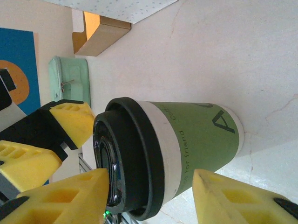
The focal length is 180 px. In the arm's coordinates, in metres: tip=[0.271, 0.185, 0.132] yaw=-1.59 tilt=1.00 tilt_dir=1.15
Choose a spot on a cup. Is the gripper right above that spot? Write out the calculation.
Cup: at (186, 140)
Where the gripper would land: (262, 140)
Offset right in the picture ≈ -0.013 m
Offset up in the picture ≈ 0.011 m
Picture right, in the arm's axes = (cos(yaw), sin(yaw)) = (cos(-1.59), sin(-1.59)) = (-0.019, -1.000)
Picture up, in the arm's axes = (-sin(yaw), cos(yaw)) = (1.000, -0.019)
Move = offset right · picture right + offset up · picture up = -0.013 · (-0.019, -1.000) + 0.011 · (1.000, -0.019) = (0.011, 0.013) m
New position = tip + move = (0.271, 0.185) + (0.011, 0.013) = (0.282, 0.198) m
Length of the move = √(0.011² + 0.013²) = 0.017 m
Lined up (within 0.02 m)? 0.017 < 0.02, so yes
